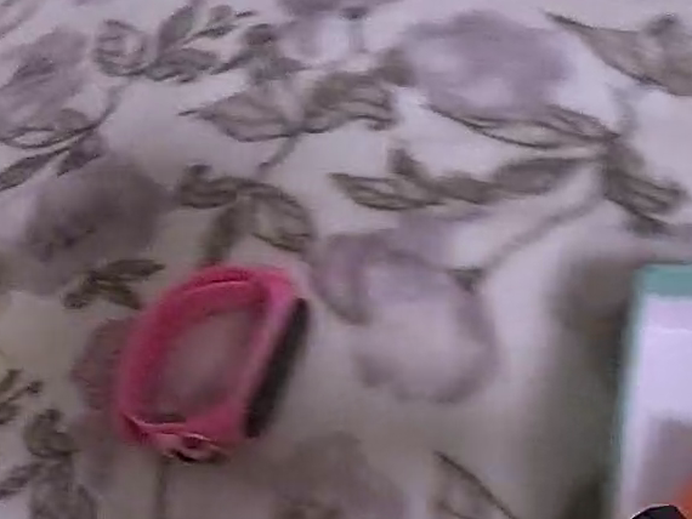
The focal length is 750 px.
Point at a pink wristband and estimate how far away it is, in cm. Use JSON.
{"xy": [213, 433], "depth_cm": 20.4}
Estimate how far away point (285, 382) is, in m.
0.222
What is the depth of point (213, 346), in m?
0.236
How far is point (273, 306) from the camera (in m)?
0.217
